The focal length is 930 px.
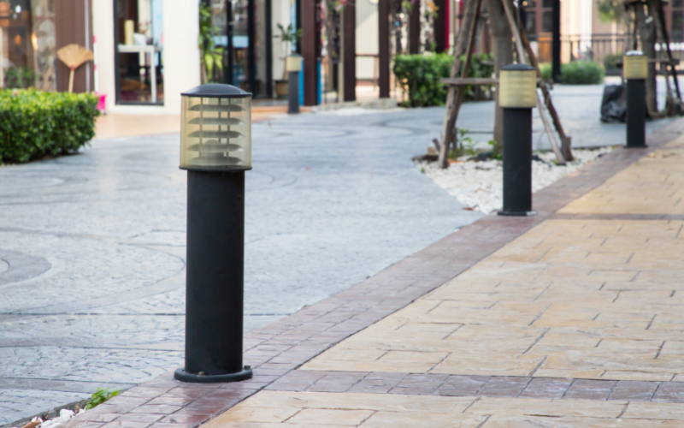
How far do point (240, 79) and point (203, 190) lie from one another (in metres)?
20.3

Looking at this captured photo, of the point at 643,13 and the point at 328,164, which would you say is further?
the point at 643,13

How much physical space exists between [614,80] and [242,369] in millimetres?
35373

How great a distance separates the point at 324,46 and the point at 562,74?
1322 centimetres

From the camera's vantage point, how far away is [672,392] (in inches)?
130

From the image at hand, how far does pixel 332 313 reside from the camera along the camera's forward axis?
4.62m

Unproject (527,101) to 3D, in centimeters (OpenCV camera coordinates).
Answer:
(148, -90, 743)

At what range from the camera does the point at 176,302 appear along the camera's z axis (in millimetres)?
4977

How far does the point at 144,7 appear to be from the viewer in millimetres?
20516

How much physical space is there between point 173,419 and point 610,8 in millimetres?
45554

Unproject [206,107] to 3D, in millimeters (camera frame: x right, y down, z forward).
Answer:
(-504, -396, 3453)

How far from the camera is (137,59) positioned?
67.8 feet

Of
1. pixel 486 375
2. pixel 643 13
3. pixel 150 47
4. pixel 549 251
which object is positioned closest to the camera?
pixel 486 375

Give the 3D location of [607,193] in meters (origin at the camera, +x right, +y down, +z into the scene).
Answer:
(2.46, -0.19, 8.60)

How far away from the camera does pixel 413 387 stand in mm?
3428

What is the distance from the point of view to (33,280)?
18.0ft

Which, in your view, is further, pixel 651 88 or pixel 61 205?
pixel 651 88

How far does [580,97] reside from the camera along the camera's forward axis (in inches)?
985

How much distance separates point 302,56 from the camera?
21.6 metres

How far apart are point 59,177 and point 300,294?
6064mm

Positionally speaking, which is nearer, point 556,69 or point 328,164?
point 328,164

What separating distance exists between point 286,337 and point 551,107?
7159mm

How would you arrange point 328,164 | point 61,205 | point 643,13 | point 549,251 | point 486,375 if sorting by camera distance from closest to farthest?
point 486,375 < point 549,251 < point 61,205 < point 328,164 < point 643,13
